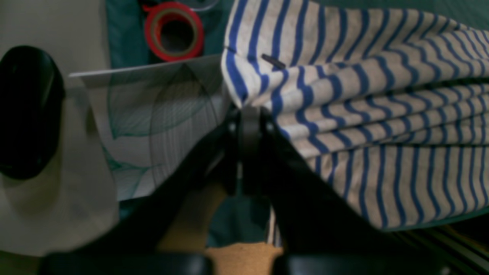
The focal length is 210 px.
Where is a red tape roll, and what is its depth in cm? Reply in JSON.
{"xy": [170, 12], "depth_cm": 17.6}
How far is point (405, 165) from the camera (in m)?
0.216
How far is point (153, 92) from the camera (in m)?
0.185
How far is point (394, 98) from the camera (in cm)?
20.3
